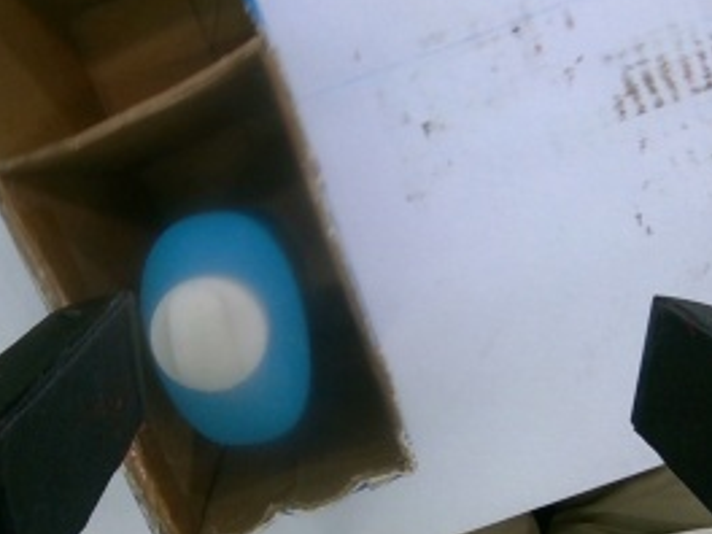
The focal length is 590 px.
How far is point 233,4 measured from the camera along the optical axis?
34.1 centimetres

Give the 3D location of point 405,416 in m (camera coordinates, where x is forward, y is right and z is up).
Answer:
(0.387, 0.032, -0.099)

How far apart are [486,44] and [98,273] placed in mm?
260

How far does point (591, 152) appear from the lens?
371mm

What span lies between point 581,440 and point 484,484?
0.07 m

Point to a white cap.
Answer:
(222, 324)

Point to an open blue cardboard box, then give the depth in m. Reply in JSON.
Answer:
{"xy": [101, 130], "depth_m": 0.186}

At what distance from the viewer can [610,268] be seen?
38.2 cm

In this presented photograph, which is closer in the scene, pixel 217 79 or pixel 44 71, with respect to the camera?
pixel 217 79

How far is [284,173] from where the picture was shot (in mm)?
357

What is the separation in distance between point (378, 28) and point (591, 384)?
264mm

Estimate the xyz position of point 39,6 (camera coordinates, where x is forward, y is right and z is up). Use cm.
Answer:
(29.8, -16.5, 13.5)

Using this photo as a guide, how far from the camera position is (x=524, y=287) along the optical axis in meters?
0.38

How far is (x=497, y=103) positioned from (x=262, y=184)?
0.495 feet

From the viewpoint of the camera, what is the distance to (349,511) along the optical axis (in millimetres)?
394

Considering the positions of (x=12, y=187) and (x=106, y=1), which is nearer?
(x=12, y=187)

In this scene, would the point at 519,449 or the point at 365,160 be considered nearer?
the point at 365,160

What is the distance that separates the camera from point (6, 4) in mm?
252

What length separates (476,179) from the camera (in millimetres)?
368
